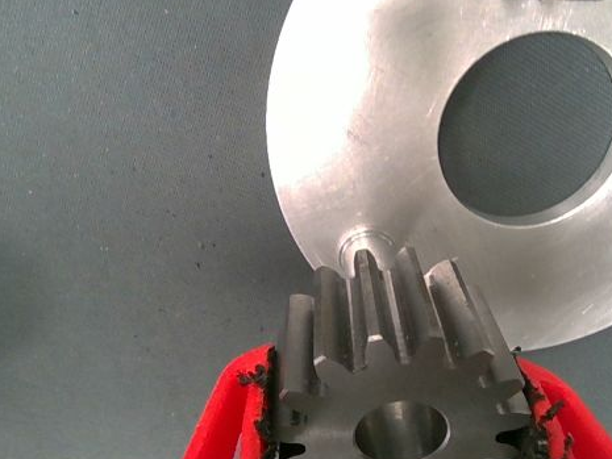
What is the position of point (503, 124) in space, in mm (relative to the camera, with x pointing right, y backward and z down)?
(53, -136, -28)

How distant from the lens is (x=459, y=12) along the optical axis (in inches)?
4.73

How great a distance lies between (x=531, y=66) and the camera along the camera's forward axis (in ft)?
0.428

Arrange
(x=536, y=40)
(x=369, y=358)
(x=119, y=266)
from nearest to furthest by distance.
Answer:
1. (x=369, y=358)
2. (x=536, y=40)
3. (x=119, y=266)

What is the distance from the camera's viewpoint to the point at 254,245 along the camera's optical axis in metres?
0.151

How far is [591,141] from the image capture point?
5.44 inches

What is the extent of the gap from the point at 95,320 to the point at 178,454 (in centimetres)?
6.1

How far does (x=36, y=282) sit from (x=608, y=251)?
0.170 meters

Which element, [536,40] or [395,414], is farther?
[536,40]

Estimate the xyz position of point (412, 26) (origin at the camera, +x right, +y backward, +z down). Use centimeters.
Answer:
(2.5, -12.2, -4.8)

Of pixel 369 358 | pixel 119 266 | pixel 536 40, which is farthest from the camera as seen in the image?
pixel 119 266

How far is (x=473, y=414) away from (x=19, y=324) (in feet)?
0.472

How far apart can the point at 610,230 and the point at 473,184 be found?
4.3 centimetres

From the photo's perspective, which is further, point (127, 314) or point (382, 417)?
point (127, 314)

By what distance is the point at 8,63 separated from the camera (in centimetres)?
13.3

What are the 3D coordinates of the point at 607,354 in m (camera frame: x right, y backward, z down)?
(0.102, -0.165, 0.042)

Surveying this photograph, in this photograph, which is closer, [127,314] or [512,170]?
[512,170]

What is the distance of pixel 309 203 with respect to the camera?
14.0 centimetres

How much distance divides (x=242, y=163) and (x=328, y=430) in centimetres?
8.2

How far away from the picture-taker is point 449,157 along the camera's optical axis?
0.140 meters

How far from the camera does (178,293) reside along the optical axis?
6.26 inches

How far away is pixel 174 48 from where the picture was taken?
0.131 metres

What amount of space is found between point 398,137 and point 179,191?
0.062 m
